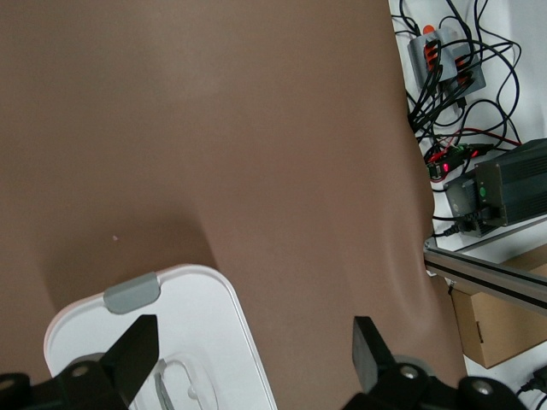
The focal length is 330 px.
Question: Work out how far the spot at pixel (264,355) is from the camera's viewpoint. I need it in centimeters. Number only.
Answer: 61.7

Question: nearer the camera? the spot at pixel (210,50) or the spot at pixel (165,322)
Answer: spot at pixel (165,322)

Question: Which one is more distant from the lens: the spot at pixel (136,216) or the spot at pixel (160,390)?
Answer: spot at pixel (136,216)

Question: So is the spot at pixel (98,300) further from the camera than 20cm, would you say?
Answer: yes

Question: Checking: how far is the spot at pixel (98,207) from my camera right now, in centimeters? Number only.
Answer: 53.3

